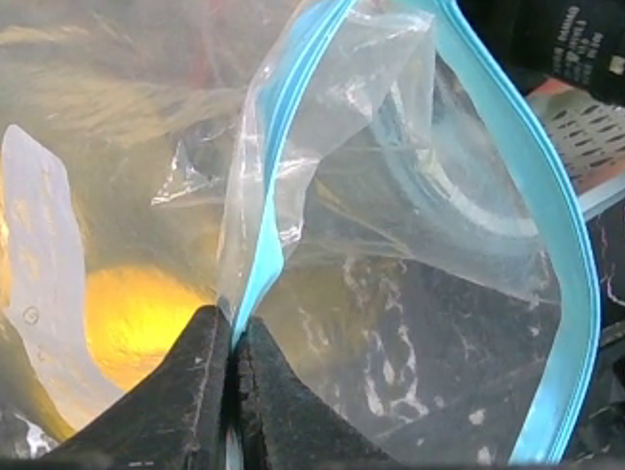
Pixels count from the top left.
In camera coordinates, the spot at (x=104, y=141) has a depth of 214mm.
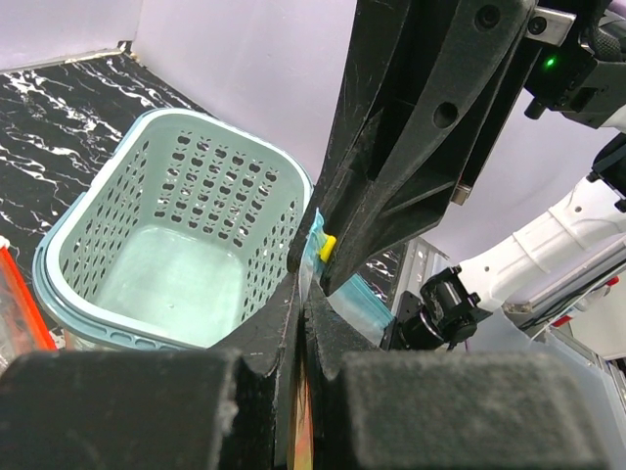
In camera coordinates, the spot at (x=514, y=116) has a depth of 651mm.
